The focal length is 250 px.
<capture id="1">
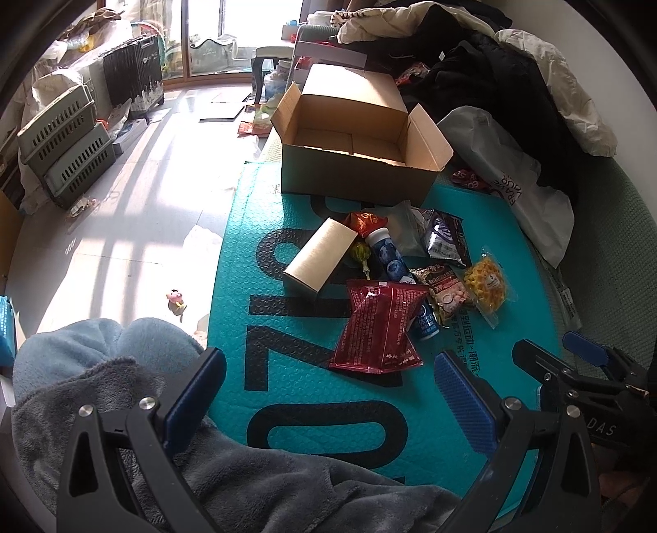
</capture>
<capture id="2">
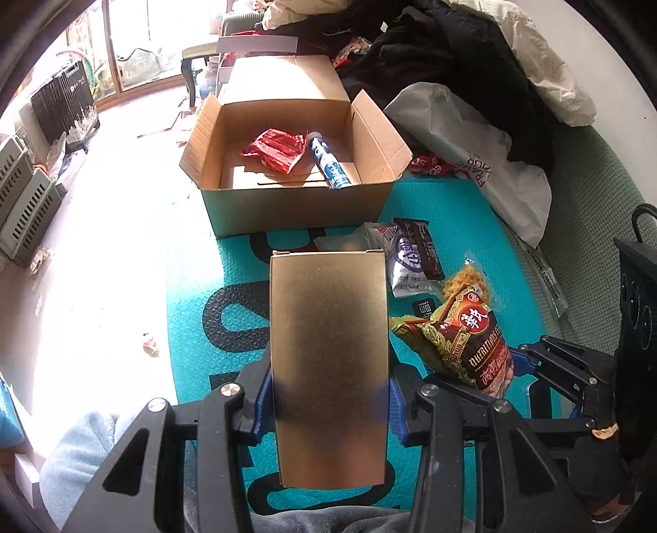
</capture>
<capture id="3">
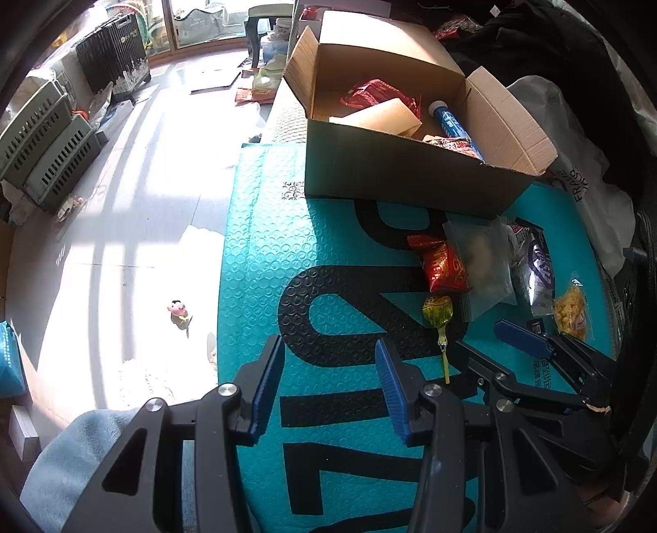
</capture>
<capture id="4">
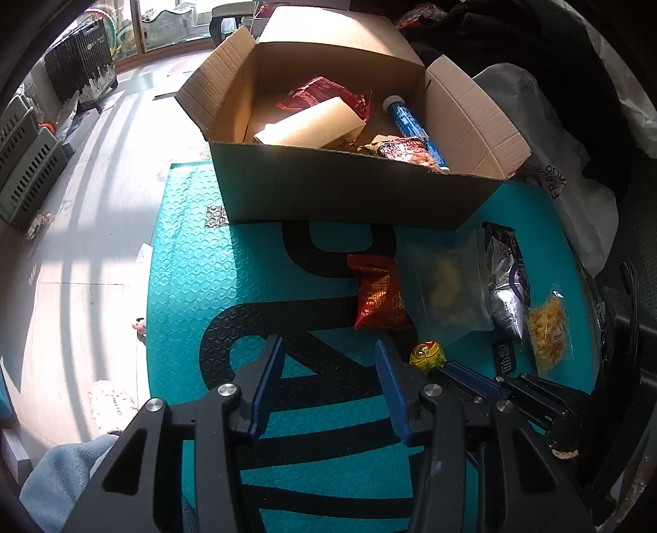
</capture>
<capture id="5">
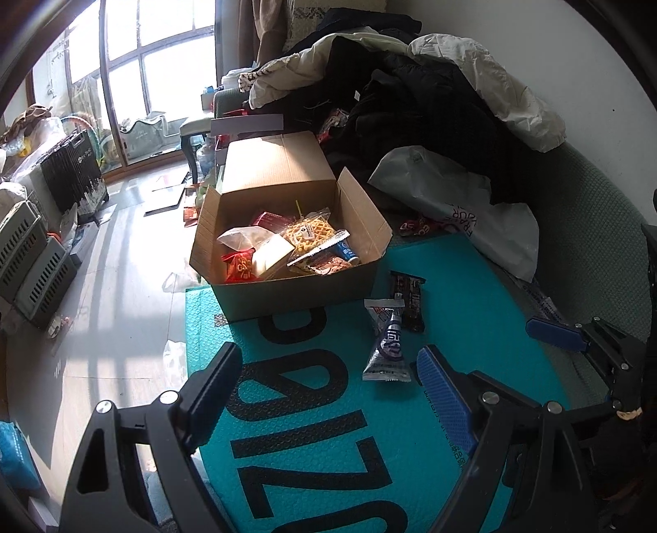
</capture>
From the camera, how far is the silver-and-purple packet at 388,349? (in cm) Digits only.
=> 30.6
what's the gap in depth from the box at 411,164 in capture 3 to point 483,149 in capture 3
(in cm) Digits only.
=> 7.9
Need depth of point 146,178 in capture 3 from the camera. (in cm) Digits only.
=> 71.2
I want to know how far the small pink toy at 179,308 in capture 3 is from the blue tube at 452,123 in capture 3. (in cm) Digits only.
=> 69.4
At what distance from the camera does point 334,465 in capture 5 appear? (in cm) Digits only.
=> 23.9
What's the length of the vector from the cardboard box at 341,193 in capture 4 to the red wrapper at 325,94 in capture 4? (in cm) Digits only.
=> 16.6
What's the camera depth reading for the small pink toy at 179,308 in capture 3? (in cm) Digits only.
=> 56.3
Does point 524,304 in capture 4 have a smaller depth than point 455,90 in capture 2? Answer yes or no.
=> Yes
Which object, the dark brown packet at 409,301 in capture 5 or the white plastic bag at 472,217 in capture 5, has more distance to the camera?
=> white plastic bag
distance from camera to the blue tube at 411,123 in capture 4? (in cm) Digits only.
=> 25.6
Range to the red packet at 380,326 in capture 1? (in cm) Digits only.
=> 26.0
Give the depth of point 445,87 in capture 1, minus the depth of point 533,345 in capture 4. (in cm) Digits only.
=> 20.0
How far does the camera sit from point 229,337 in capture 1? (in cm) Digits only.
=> 25.9
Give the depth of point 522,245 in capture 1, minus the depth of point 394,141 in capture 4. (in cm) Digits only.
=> 20.1
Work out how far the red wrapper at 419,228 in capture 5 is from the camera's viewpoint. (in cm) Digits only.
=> 51.2
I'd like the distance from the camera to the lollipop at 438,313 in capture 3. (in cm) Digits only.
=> 18.5
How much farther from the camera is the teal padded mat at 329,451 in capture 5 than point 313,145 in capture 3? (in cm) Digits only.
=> 7.7
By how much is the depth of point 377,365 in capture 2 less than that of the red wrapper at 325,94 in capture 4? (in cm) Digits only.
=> 15.1
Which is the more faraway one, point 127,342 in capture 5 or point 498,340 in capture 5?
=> point 127,342 in capture 5
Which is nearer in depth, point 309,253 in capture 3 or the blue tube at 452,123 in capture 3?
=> point 309,253 in capture 3
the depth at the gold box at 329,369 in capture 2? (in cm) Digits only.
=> 8.7
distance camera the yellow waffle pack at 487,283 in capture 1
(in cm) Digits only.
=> 31.1
